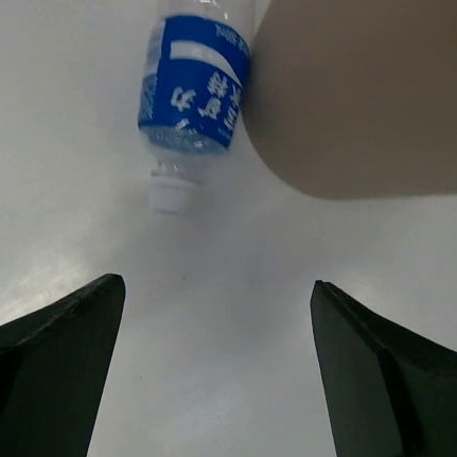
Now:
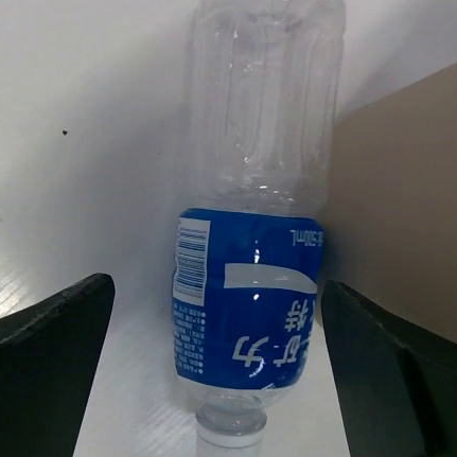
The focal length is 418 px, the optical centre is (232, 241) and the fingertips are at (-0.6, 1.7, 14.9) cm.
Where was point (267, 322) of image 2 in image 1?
[195, 81]
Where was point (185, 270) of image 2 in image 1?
[149, 55]
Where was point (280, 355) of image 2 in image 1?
[203, 106]
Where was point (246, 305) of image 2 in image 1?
[182, 69]
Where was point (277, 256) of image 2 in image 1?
[203, 37]
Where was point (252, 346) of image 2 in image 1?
[183, 94]
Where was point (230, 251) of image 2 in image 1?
[175, 36]
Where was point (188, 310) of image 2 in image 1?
[148, 79]
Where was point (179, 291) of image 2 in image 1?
[147, 70]
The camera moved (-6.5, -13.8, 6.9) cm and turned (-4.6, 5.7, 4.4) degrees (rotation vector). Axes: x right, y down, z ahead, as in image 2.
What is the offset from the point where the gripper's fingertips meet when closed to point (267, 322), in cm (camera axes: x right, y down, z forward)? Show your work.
In image 1: (195, 81)
Lens distortion: small
With the camera's turn undone = (195, 81) rotated by (4.6, -5.7, -4.4) degrees = (136, 43)
Parallax in y = 43 − 322 = -279 px
Pixels from centre = 43 − 241 = -198 px
Depth = (focal length × move down − pixels from centre × move ahead) ÷ parallax = (418 × (-13.8) − (-198) × 6.9) ÷ (-279) = (-5768.4 − (-1366.2)) ÷ (-279) = -4402.2 ÷ (-279) = 15.8 cm
Right of the camera = (x − centre x) × depth ÷ focal length = (267 − 232) × 15.8 ÷ 418 = 1.3 cm
Down from the camera = (y − centre y) × depth ÷ focal length = (322 − 241) × 15.8 ÷ 418 = 3.1 cm
Offset = (right, down, depth) − fingertips = (1.3, 3.1, 15.8) − (-0.6, 1.7, 14.9) = (1.9, 1.4, 0.9) cm
If I closed now, would that point be between the fingertips? maybe
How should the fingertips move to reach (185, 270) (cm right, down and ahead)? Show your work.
In image 1: (149, 55)
Lens distortion: small
With the camera's turn undone = (149, 55) rotated by (4.6, -5.7, -4.4) degrees = (84, 17)
Parallax in y = 17 − 270 = -253 px
Pixels from centre = 17 − 241 = -224 px
Depth = (focal length × move down − pixels from centre × move ahead) ÷ parallax = (418 × (-13.8) − (-224) × 6.9) ÷ (-253) = (-5768.4 − (-1545.6)) ÷ (-253) = -4222.8 ÷ (-253) = 16.7 cm
Right of the camera = (x − centre x) × depth ÷ focal length = (185 − 232) × 16.7 ÷ 418 = -1.9 cm
Down from the camera = (y − centre y) × depth ÷ focal length = (270 − 241) × 16.7 ÷ 418 = 1.2 cm
Offset = (right, down, depth) − fingertips = (-1.9, 1.2, 16.7) − (-0.6, 1.7, 14.9) = (-1.3, -0.5, 1.8) cm
If I closed now, would that point be between the fingertips? maybe
